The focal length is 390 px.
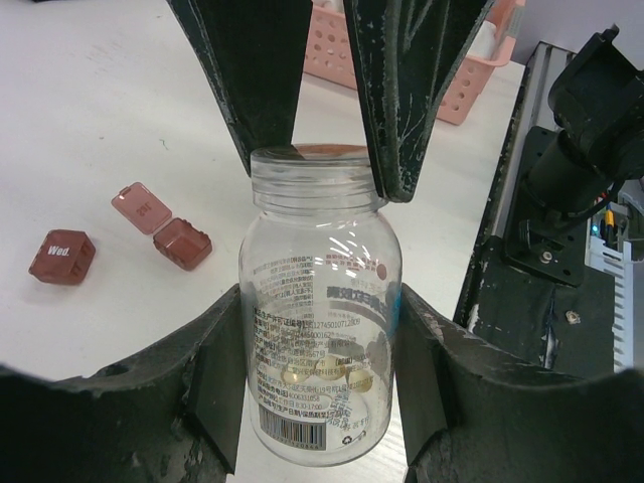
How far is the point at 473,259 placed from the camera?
0.347 meters

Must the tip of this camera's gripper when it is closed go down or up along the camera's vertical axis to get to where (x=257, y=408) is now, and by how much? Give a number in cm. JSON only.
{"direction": "down", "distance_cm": 3.2}

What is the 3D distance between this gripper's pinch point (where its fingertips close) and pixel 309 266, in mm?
50

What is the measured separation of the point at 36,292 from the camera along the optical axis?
0.935 ft

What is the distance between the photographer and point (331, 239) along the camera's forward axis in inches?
3.97

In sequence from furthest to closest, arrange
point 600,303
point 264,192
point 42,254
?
point 600,303 > point 42,254 > point 264,192

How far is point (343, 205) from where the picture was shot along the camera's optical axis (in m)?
0.099

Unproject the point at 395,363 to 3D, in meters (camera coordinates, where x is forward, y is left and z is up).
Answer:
(0.134, -0.023, -0.042)

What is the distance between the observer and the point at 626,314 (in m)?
0.325

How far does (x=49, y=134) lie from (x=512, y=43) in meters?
0.467

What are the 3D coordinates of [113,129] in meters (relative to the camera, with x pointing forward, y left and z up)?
(0.383, 0.211, 0.110)

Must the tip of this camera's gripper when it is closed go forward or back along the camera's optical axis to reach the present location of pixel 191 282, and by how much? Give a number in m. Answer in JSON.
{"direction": "forward", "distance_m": 0.153}

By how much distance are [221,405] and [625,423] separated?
0.086m

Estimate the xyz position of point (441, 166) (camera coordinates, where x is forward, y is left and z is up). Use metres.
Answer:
(0.406, -0.117, 0.077)

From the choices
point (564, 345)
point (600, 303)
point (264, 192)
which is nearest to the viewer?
point (264, 192)

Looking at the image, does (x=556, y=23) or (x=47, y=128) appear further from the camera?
(x=556, y=23)

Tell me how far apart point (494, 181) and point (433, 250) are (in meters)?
0.120

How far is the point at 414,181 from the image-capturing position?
0.336 ft

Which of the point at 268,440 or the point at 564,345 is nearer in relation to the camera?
the point at 268,440

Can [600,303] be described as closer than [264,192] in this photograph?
No

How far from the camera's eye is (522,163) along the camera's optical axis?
1.335 ft

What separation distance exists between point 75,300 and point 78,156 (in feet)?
0.492

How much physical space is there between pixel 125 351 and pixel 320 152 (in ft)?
0.778

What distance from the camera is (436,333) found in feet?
0.312

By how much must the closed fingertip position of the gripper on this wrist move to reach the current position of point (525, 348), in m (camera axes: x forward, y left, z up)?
(0.151, -0.154, -0.064)

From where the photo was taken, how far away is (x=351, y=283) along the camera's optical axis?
0.337 ft

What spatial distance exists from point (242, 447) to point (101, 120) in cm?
33.6
